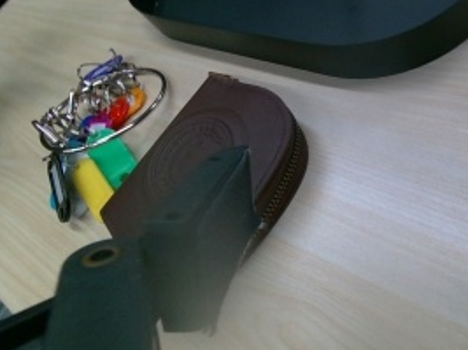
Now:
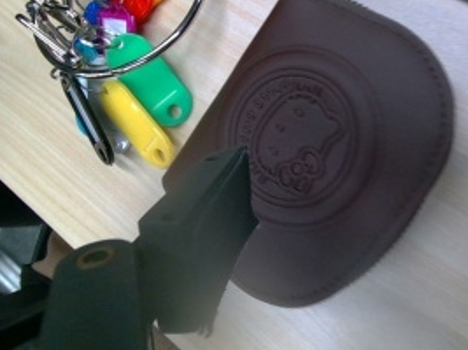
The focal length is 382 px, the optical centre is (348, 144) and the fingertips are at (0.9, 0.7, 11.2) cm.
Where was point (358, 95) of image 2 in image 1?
[236, 127]
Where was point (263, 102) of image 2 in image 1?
[178, 141]
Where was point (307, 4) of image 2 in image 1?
[213, 87]
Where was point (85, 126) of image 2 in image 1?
[55, 195]
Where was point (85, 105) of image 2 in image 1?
[61, 179]
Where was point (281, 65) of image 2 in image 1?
[193, 119]
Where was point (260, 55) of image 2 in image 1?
[181, 117]
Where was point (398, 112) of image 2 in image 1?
[257, 131]
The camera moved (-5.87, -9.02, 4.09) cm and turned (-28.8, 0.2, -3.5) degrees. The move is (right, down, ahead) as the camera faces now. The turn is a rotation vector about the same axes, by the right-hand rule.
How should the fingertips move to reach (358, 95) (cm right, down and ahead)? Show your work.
Same point in image 1: (236, 127)
Lens distortion: small
Corrected for the turn = (236, 127) rotated by (28.8, -0.2, 3.5) degrees = (223, -98)
Shift in y = -98 − 95 = -193 px
Pixels from centre = -98 − 144 = -242 px
Depth = (focal length × move down − pixels from centre × move ahead) / shift = (382 × (-9.02) − (-242) × 4.09) / (-193) = (-3445.64 − (-989.78)) / (-193) = -2455.86 / (-193) = 12.7 cm
Right of the camera = (x − centre x) × depth / focal length = (358 − 348) × 12.7 / 382 = 0.3 cm
Down from the camera = (y − centre y) × depth / focal length = (95 − 144) × 12.7 / 382 = -1.6 cm
From the fingertips = (right, down, depth) − fingertips = (0.3, -1.6, 12.7) − (0.9, 0.7, 11.2) = (-0.6, -2.3, 1.5) cm
Between the fingers? no
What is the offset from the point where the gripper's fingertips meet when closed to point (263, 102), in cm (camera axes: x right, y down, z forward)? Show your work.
Same point in image 1: (178, 141)
Lens distortion: small
Corrected for the turn = (178, 141) rotated by (28.8, -0.2, 3.5) degrees = (157, -83)
Shift in y = -83 − 102 = -185 px
Pixels from centre = -83 − 144 = -227 px
Depth = (focal length × move down − pixels from centre × move ahead) / shift = (382 × (-9.02) − (-227) × 4.09) / (-185) = (-3445.64 − (-928.43)) / (-185) = -2517.21 / (-185) = 13.6 cm
Right of the camera = (x − centre x) × depth / focal length = (263 − 348) × 13.6 / 382 = -3.0 cm
Down from the camera = (y − centre y) × depth / focal length = (102 − 144) × 13.6 / 382 = -1.5 cm
From the fingertips = (right, down, depth) − fingertips = (-3.0, -1.5, 13.6) − (0.9, 0.7, 11.2) = (-3.9, -2.2, 2.4) cm
Between the fingers? no
